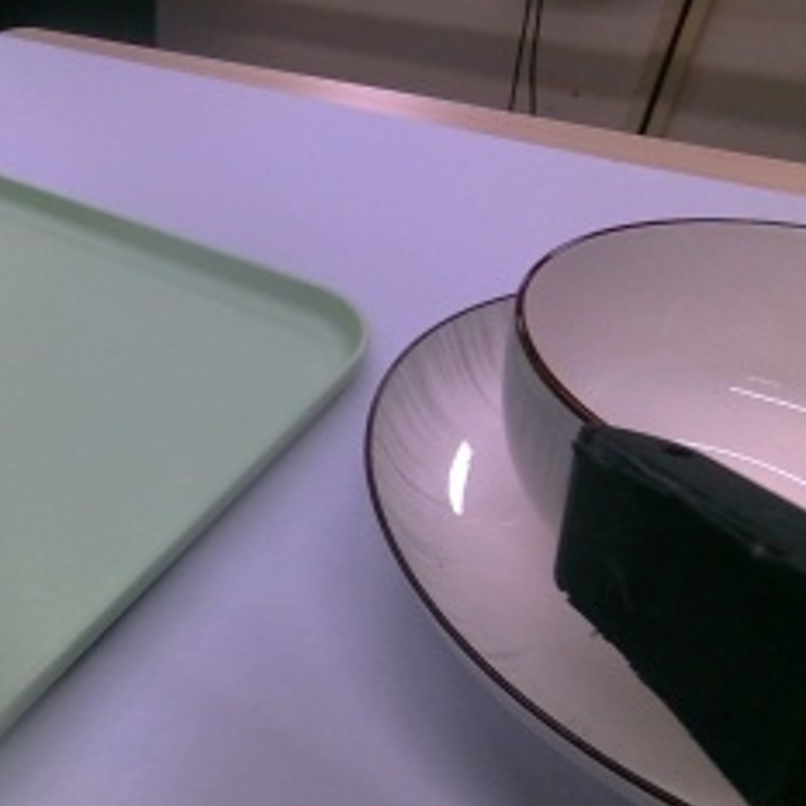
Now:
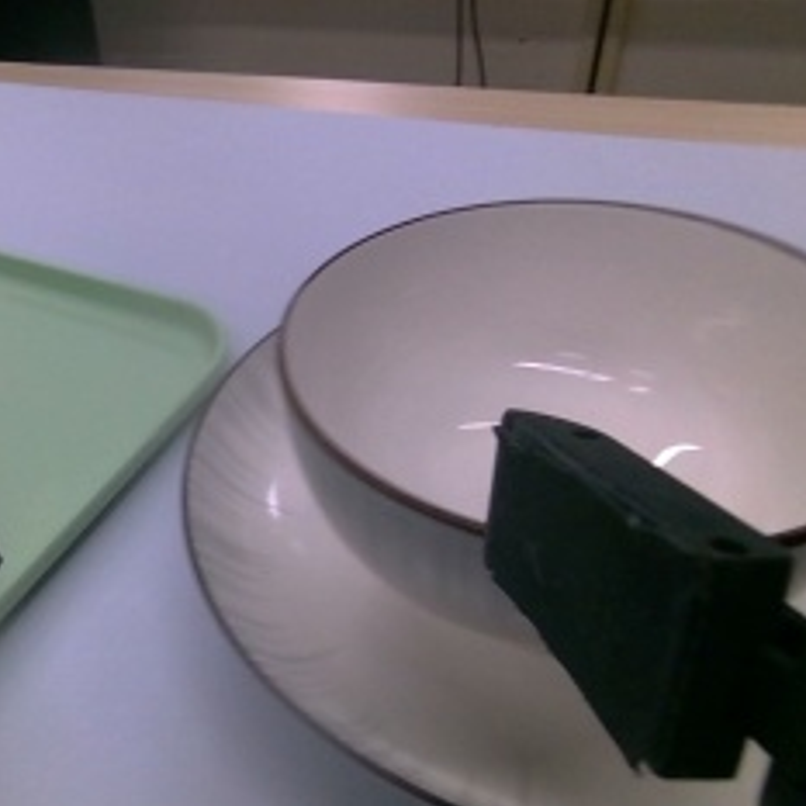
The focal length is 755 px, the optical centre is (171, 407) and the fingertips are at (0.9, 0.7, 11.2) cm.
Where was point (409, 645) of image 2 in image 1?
[591, 655]
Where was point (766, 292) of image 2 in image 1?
out of view
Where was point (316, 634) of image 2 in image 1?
[497, 634]
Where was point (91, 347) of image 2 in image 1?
[216, 324]
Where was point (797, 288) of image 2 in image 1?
out of view
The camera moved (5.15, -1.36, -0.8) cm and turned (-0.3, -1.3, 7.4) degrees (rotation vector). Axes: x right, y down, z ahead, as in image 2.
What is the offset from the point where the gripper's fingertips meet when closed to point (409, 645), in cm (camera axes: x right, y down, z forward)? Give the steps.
Same point in image 1: (591, 655)
Lens distortion: small
Corrected for the turn = (591, 655) rotated by (0.3, 1.3, -7.4) degrees = (642, 596)
Disparity in x = 642 − 409 = 233 px
Pixels from centre = 642 − 171 = 471 px
Depth = (focal length × move right − pixels from centre × move ahead) / disparity = (755 × 5.15 − 471 × (-0.8)) / 233 = (3888.25 − (-376.8)) / 233 = 4265.05 / 233 = 18.3 cm
Right of the camera = (x − centre x) × depth / focal length = (409 − 171) × 18.3 / 755 = 5.8 cm
Down from the camera = (y − centre y) × depth / focal length = (645 − 407) × 18.3 / 755 = 5.8 cm
Offset = (right, down, depth) − fingertips = (5.8, 5.8, 18.3) − (0.9, 0.7, 11.2) = (4.9, 5.1, 7.1) cm
Between the fingers? no
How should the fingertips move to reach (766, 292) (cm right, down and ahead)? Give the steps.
Same point in image 1: out of view, so can't triangulate
Depth by eye ≈ 16.0 cm
Right of the camera ≈ 12.8 cm
Down from the camera ≈ -2.5 cm
Offset = (right, down, depth) − fingertips = (12.8, -2.5, 16.0) − (0.9, 0.7, 11.2) = (11.9, -3.2, 4.8) cm
Between the fingers? no
